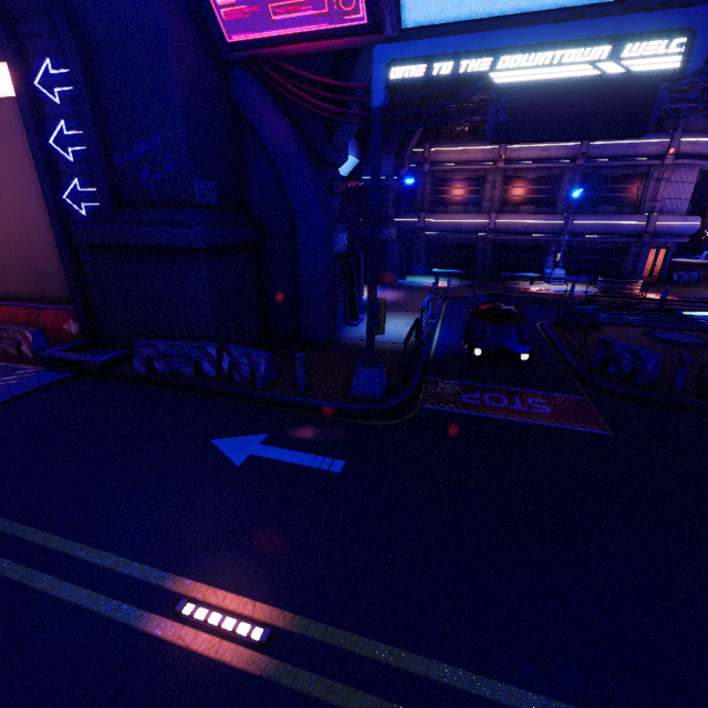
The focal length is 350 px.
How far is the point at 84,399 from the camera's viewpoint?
9.06 metres

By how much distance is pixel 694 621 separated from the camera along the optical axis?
418cm

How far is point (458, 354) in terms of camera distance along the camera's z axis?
12.4 metres

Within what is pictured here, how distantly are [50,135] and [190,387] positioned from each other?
27.3 feet

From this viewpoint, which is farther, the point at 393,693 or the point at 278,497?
the point at 278,497

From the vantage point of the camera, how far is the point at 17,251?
12586 millimetres

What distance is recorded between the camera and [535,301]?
20219mm

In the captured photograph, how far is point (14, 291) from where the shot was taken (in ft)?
43.3

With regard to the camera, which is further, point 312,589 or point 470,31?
point 470,31

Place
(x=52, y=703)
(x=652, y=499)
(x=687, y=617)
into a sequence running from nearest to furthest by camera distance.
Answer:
(x=52, y=703) < (x=687, y=617) < (x=652, y=499)

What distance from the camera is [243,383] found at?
9.58 meters

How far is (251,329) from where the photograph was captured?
12.3 meters

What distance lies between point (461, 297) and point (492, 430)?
1467 cm

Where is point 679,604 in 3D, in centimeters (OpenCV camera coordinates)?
(402, 309, 436)

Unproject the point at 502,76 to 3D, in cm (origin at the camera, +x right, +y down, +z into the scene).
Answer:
(264, -491, 628)

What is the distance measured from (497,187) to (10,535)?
2942cm

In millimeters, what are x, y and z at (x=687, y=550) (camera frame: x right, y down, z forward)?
(4792, 2821, 5086)

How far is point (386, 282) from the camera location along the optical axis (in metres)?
25.2

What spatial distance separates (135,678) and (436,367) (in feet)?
31.3

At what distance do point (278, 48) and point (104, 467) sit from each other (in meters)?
10.7

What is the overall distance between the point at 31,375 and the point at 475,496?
492 inches

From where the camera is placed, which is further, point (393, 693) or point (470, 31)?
point (470, 31)

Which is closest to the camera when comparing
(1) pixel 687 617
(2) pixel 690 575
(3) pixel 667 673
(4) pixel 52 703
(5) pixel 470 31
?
(4) pixel 52 703
